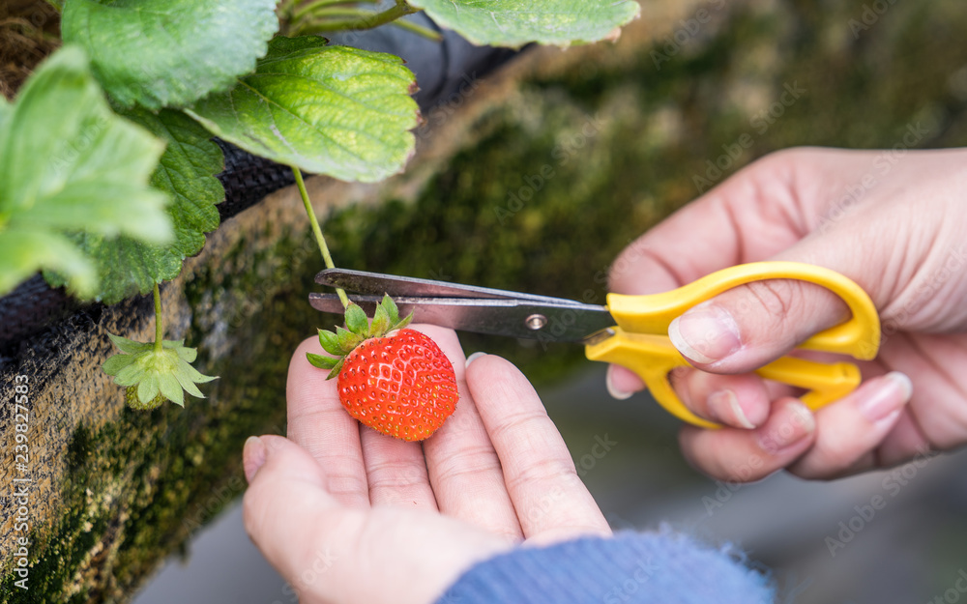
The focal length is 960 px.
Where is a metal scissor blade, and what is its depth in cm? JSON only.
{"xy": [491, 316], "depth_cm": 22.8}
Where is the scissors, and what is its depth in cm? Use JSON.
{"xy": [630, 324], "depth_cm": 23.4}
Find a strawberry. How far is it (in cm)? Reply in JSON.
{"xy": [390, 373], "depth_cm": 19.9}
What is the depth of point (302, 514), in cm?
17.7
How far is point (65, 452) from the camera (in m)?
0.20
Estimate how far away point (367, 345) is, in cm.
20.4
